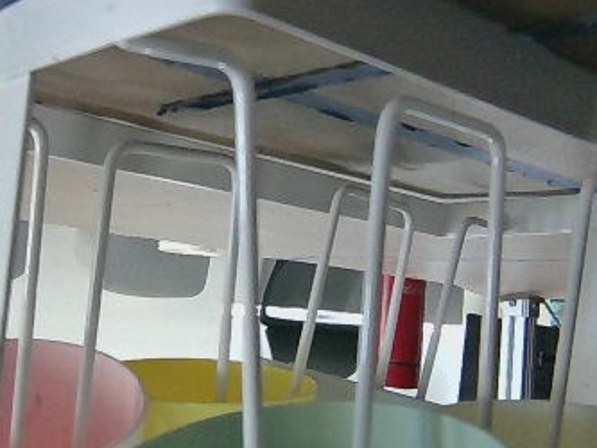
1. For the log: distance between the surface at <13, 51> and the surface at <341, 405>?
The 3D distance between the surface at <13, 51> and the surface at <341, 405> comes to 10.1 centimetres.
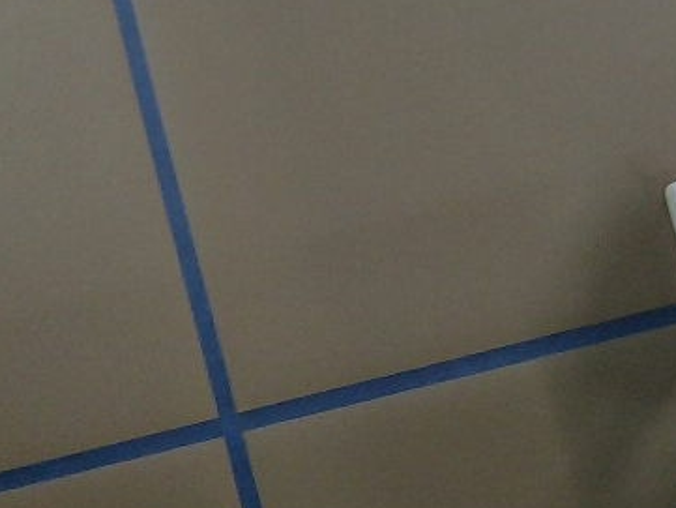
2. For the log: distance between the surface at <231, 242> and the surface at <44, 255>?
The 3D distance between the surface at <231, 242> and the surface at <44, 255> comes to 9.7 centimetres.
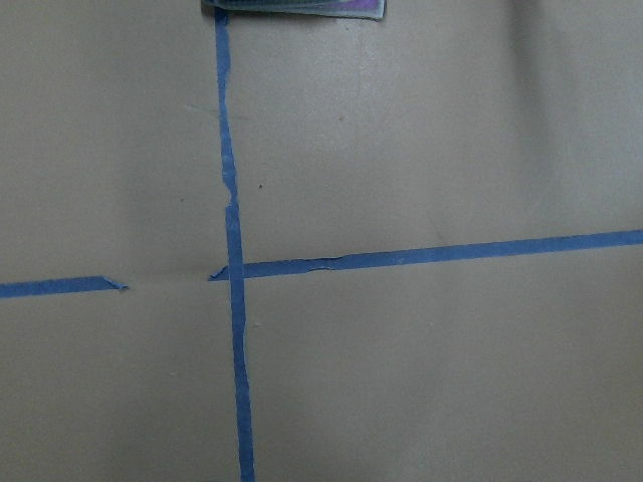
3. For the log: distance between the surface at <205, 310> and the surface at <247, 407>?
The 3D distance between the surface at <205, 310> and the surface at <247, 407> comes to 7.0 centimetres.
